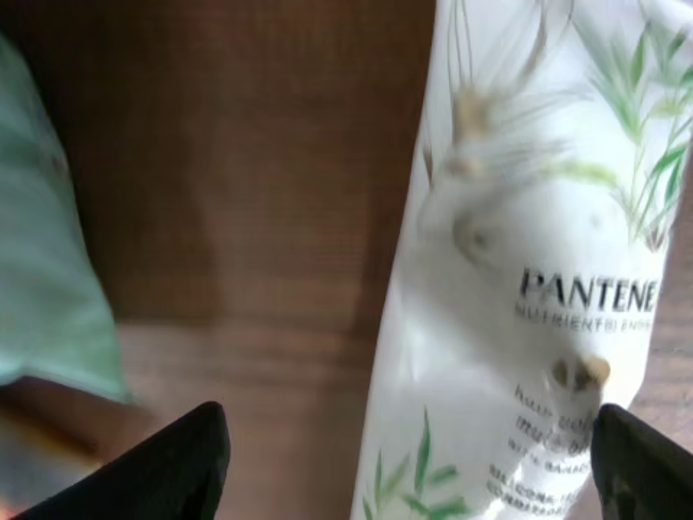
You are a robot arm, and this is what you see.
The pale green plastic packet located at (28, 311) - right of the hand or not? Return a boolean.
False
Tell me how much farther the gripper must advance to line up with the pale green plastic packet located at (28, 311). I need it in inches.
Roughly 0.9 inches.
